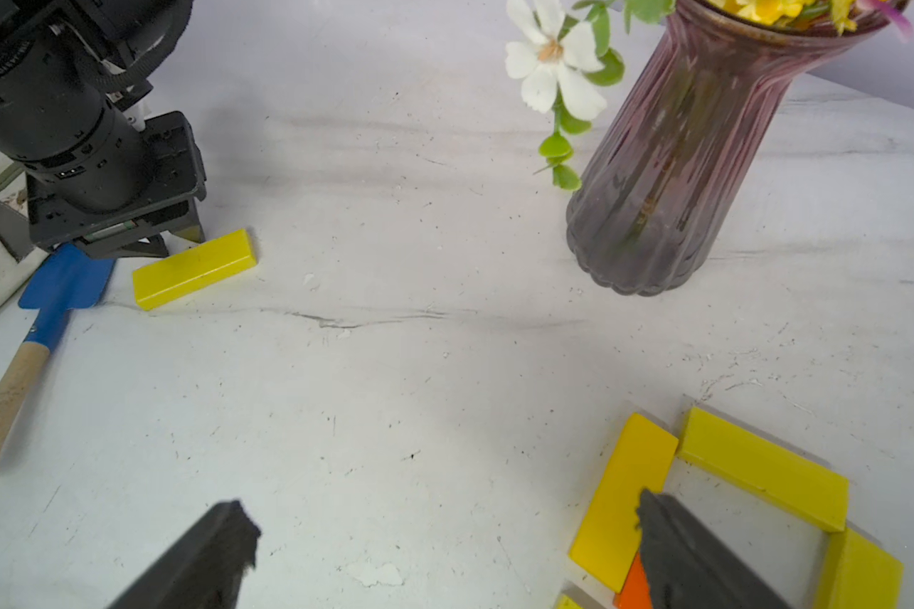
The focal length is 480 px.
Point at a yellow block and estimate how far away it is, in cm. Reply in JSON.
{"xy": [604, 547], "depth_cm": 27.2}
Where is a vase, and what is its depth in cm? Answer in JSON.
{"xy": [666, 170], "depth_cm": 28.2}
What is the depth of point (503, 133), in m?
0.459
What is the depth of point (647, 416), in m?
0.323
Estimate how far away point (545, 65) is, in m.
0.178
